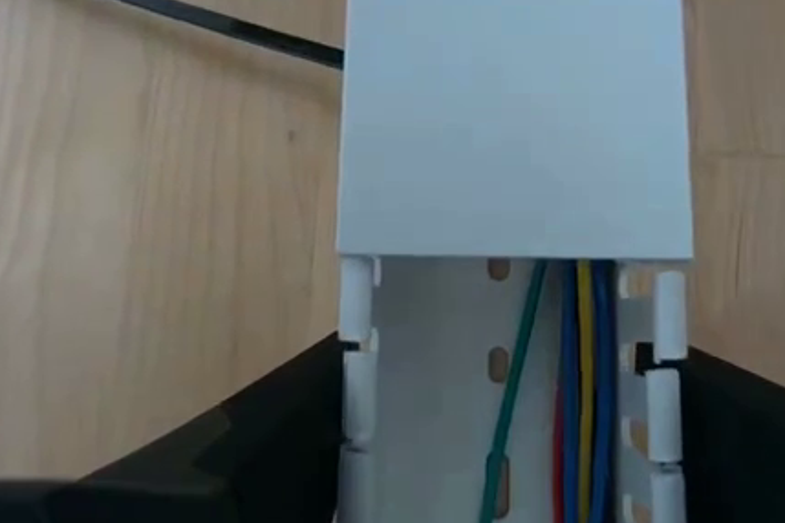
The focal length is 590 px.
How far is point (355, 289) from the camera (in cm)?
8.9
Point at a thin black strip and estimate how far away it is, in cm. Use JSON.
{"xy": [290, 44], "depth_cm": 13.7}
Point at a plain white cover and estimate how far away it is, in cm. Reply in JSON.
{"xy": [513, 116], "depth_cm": 8.8}
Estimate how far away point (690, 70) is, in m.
0.135
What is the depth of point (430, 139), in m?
0.088
